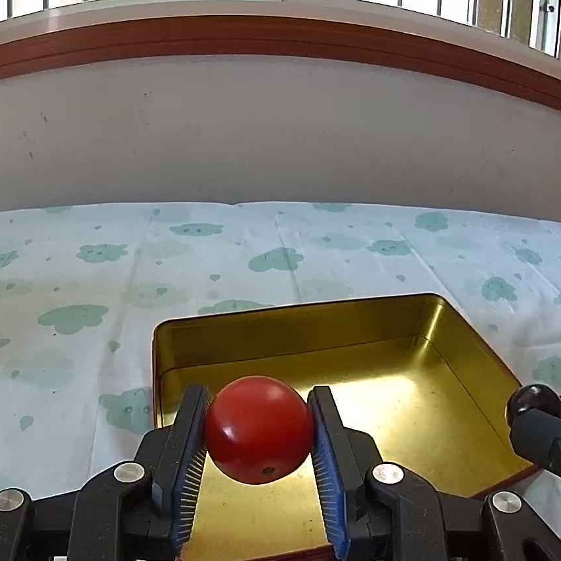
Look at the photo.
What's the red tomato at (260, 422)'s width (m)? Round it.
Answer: 0.03 m
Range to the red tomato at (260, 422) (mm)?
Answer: 100 mm
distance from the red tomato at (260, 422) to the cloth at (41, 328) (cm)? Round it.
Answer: 31 cm
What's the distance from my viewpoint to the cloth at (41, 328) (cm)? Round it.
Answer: 34 cm
